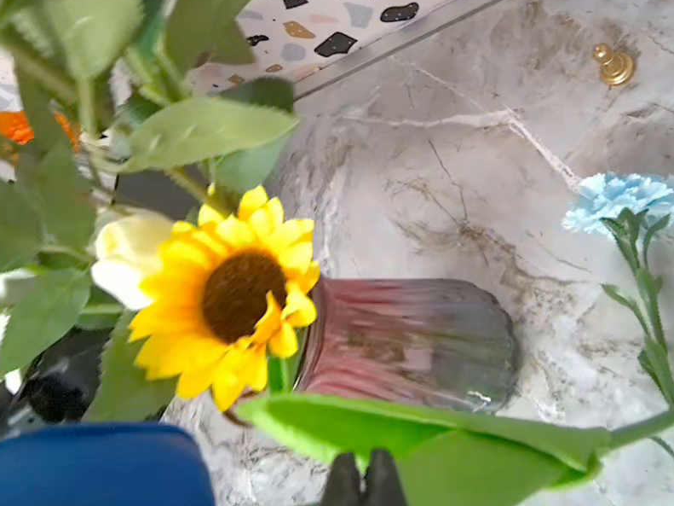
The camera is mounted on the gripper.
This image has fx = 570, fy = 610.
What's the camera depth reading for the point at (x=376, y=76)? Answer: Roughly 61.7 centimeters.
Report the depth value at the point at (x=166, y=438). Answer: Roughly 10.8 centimeters.
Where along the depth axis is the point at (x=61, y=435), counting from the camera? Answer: Roughly 10.6 centimeters.
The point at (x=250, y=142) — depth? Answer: Roughly 17.3 centimeters.
